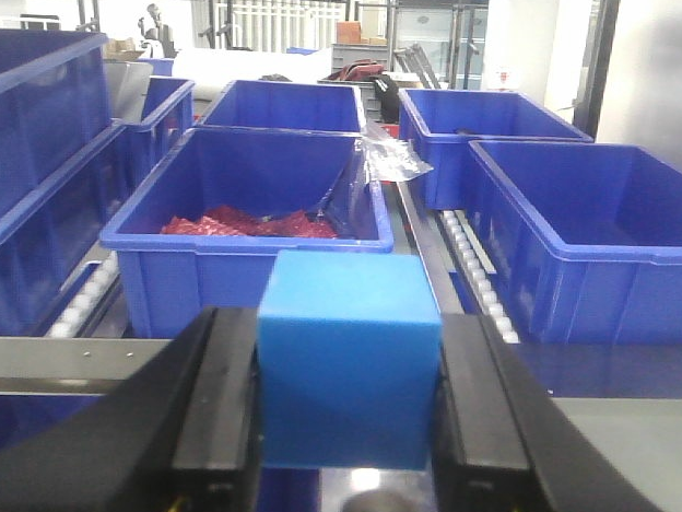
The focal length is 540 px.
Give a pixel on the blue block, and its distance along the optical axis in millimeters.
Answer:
(350, 372), 101 millimeters

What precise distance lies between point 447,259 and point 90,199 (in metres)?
0.636

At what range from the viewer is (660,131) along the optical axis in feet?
4.134

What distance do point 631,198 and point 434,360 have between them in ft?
3.656

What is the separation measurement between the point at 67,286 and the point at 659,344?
0.845m

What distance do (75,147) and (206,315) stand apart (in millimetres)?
838

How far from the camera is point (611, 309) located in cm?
71.2

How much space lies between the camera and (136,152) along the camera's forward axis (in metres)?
1.022

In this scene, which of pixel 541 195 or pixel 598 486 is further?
pixel 541 195

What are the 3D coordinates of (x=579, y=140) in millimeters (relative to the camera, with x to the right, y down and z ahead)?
(480, -233, 1103)

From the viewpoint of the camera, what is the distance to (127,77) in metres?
1.254

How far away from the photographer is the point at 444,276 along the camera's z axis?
86.6cm

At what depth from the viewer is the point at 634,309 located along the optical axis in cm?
71.1

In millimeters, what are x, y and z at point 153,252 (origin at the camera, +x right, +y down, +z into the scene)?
(-219, -4, 630)

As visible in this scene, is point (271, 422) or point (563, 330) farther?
point (563, 330)

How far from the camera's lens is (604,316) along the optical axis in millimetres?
718

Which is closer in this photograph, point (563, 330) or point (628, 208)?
point (563, 330)

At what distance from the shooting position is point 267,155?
1.042 metres
